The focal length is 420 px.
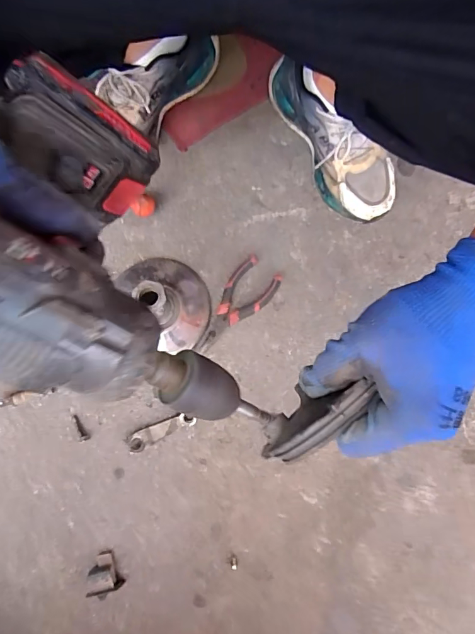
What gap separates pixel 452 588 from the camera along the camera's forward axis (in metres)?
0.492

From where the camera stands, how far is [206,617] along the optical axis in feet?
1.585

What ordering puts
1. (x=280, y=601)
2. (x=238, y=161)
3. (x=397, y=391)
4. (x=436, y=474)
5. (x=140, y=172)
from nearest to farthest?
1. (x=397, y=391)
2. (x=140, y=172)
3. (x=280, y=601)
4. (x=436, y=474)
5. (x=238, y=161)

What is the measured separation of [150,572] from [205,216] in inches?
17.81

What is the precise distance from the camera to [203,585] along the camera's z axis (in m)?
0.491

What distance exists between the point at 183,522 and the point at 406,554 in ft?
0.899

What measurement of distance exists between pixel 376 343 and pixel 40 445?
0.460m

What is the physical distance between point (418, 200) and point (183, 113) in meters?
0.356

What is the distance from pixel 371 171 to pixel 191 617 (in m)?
0.585

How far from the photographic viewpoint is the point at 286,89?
57.7 cm

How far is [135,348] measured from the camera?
20.6cm

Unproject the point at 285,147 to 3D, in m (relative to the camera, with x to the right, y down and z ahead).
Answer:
(0.069, -0.243, 0.603)

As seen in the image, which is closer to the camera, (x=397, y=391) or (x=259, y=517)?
(x=397, y=391)

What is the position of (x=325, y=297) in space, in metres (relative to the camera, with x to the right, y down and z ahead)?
(0.120, -0.026, 0.572)

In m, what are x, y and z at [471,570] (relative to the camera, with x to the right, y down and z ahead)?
(0.276, 0.299, 0.495)

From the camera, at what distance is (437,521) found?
1.692 feet

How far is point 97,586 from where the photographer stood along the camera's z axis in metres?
0.473

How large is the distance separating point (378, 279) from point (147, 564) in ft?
1.534

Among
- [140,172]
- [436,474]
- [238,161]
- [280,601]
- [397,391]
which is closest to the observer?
[397,391]

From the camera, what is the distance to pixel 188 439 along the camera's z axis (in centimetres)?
52.5

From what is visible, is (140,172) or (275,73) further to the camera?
(275,73)

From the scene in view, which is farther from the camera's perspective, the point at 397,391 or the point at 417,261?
the point at 417,261

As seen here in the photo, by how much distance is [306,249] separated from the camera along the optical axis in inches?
22.68
